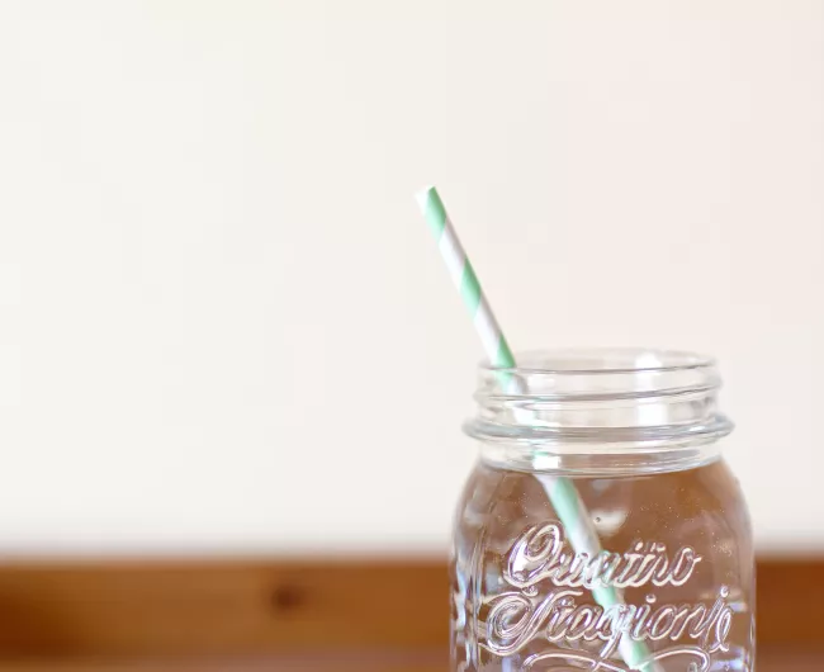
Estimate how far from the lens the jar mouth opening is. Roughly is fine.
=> 43 cm
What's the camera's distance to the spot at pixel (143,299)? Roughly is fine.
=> 51 cm
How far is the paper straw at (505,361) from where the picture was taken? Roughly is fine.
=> 39 cm
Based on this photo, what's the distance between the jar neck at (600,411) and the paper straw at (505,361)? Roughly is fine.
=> 3 cm
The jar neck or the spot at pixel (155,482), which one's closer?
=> The jar neck
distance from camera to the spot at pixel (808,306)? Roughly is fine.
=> 50 cm
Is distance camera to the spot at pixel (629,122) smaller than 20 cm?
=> No
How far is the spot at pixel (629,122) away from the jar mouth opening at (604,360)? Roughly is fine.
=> 10 cm
